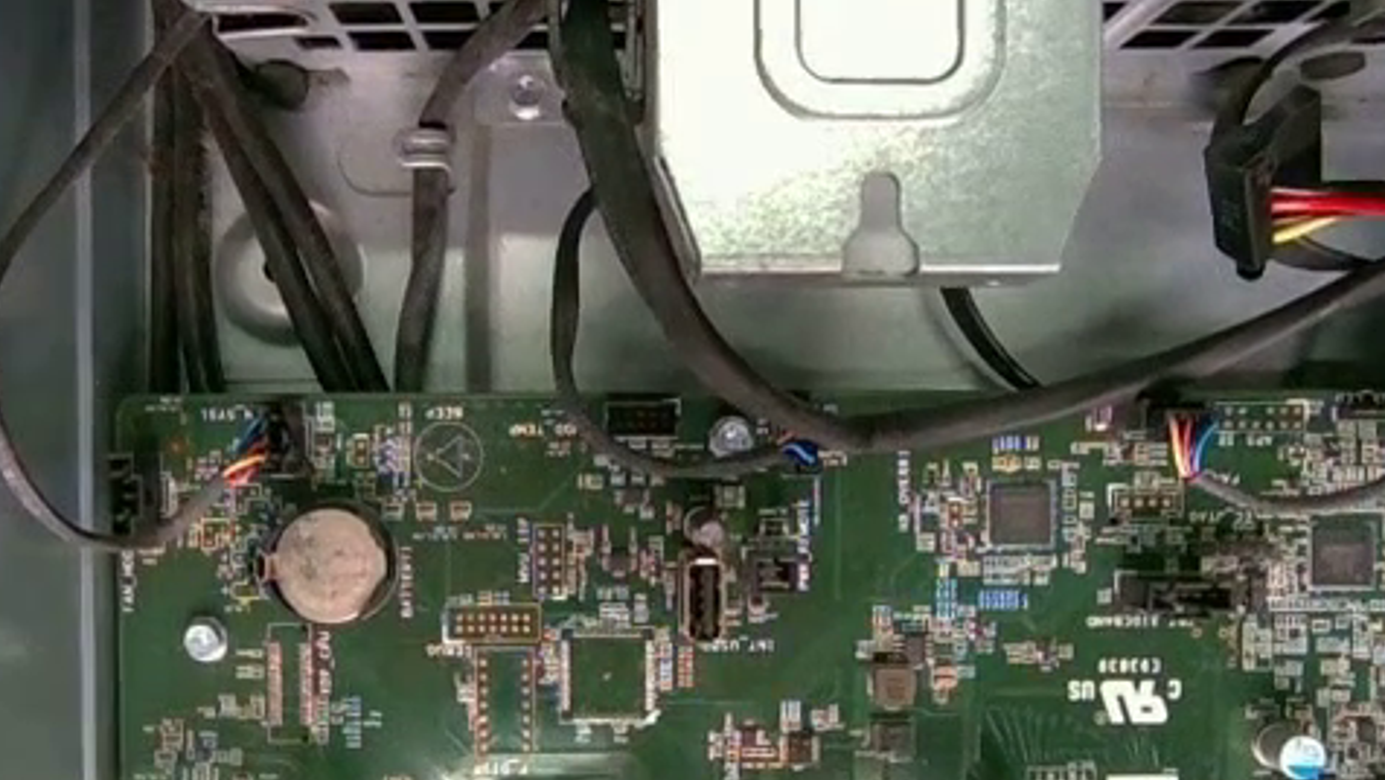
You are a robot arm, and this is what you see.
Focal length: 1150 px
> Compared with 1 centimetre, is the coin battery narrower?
No.
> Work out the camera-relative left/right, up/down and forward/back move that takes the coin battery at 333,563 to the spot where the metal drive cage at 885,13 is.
Right by 7.8 centimetres, up by 6.6 centimetres, back by 7.8 centimetres.
